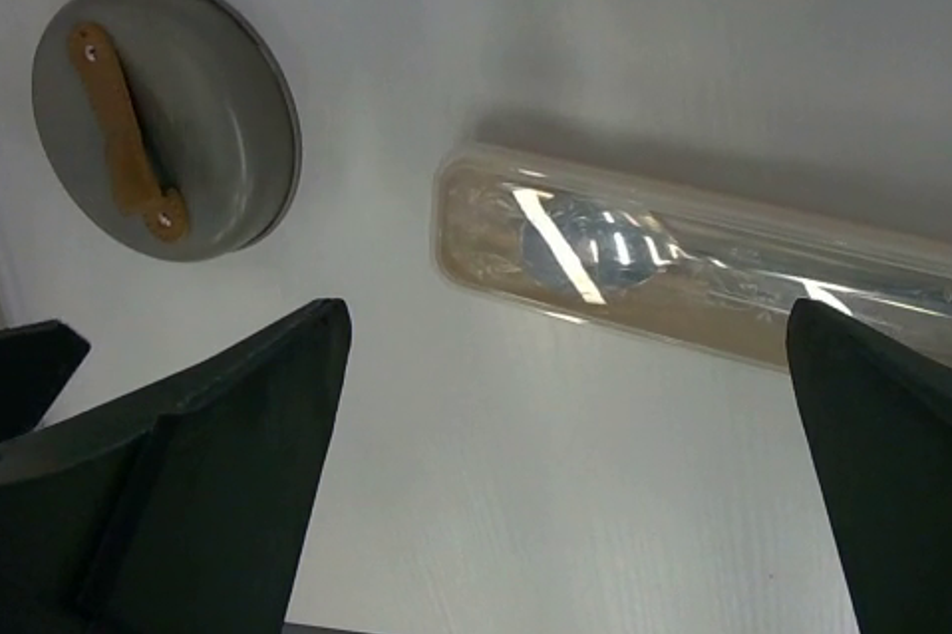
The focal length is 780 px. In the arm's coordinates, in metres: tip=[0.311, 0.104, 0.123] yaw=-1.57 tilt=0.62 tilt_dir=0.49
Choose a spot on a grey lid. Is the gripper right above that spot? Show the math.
Grey lid: pixel (215, 110)
Going straight down, the gripper lands at: (679, 167)
Offset right in the picture: about -0.158 m
Offset up in the picture: about 0.014 m
Picture right, in the arm's axes = (cos(yaw), sin(yaw)) = (cos(-1.57), sin(-1.57)) = (0.001, -1.000)
Picture up, in the arm's axes = (-sin(yaw), cos(yaw)) = (1.000, 0.001)
Move = offset right * picture right + offset up * picture up = -0.158 * (0.001, -1.000) + 0.014 * (1.000, 0.001) = (0.014, 0.158) m
Goal = tip + move = (0.311, 0.104) + (0.014, 0.158) = (0.325, 0.262) m
Length of the move = sqrt(0.014^2 + 0.158^2) = 0.159 m
Lined up (within 0.02 m)? 0.159 >= 0.02, so no
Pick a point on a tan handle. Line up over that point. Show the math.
Tan handle: pixel (136, 185)
Going straight down, the gripper lands at: (679, 167)
Offset right in the picture: about -0.187 m
Offset up in the picture: about -0.013 m
Picture right, in the arm's axes = (cos(yaw), sin(yaw)) = (cos(-1.57), sin(-1.57)) = (0.001, -1.000)
Picture up, in the arm's axes = (-sin(yaw), cos(yaw)) = (1.000, 0.001)
Move = offset right * picture right + offset up * picture up = -0.187 * (0.001, -1.000) + (-0.013) * (1.000, 0.001) = (-0.013, 0.187) m
Goal = tip + move = (0.311, 0.104) + (-0.013, 0.187) = (0.298, 0.291) m
Length of the move = sqrt((-0.013)^2 + 0.187^2) = 0.187 m
Lined up to begin with (within 0.02 m)? 0.187 >= 0.02, so no
